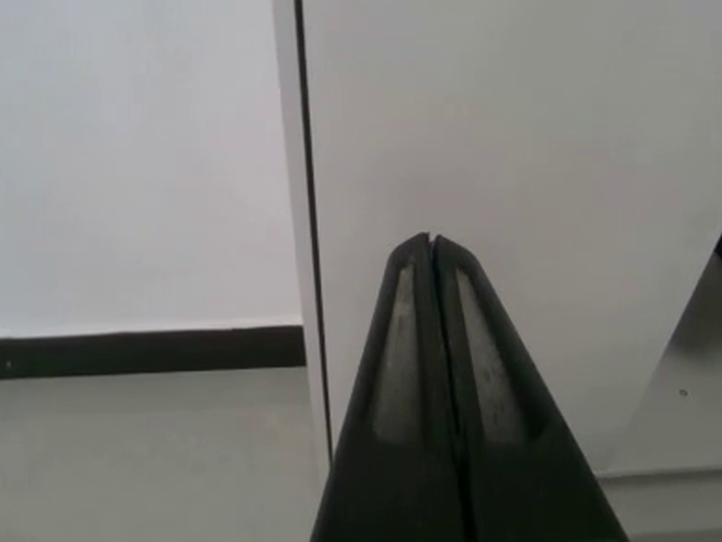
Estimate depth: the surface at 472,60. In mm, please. 239
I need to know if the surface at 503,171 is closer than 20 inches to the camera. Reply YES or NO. YES
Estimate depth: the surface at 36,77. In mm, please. 505
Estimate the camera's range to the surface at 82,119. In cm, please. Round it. 53
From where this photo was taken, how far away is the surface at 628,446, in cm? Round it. 51
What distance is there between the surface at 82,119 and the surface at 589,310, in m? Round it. 0.44
